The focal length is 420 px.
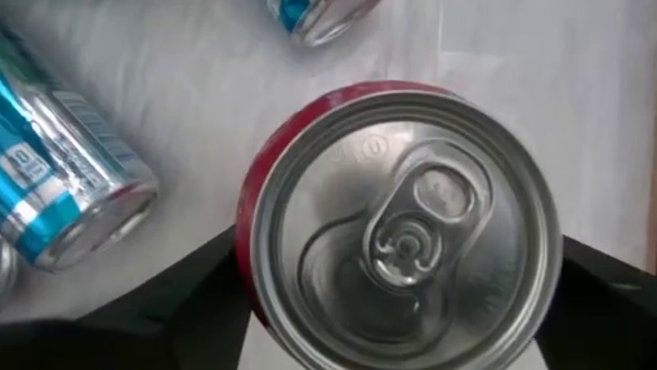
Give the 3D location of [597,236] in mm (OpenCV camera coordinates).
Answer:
(135, 26, 207)

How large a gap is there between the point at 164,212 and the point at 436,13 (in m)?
0.162

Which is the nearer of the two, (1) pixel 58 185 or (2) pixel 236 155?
(1) pixel 58 185

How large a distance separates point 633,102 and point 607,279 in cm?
17.8

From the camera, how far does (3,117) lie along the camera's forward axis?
0.466 feet

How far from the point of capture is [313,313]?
8.4cm

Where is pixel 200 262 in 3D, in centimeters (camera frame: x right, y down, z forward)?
(-2.5, 1.5, 8.2)

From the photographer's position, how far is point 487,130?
84 mm

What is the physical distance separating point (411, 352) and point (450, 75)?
0.154 m

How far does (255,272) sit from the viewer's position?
0.082 m

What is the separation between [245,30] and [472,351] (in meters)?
0.172

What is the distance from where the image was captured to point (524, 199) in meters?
0.084

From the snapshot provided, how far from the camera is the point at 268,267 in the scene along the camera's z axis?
8.3 cm

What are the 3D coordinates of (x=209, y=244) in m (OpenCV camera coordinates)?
(-0.025, 0.013, 0.090)

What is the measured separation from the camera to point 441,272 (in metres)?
0.084

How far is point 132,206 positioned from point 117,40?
0.085m

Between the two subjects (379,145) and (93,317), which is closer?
(93,317)

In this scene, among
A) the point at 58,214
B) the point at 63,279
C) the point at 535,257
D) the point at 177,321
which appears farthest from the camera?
the point at 63,279

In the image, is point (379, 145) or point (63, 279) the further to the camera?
point (63, 279)

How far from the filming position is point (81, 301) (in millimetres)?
196

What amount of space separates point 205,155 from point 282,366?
0.350 ft

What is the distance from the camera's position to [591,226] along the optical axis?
206 millimetres

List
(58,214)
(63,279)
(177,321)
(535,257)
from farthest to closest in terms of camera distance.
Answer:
(63,279), (58,214), (535,257), (177,321)
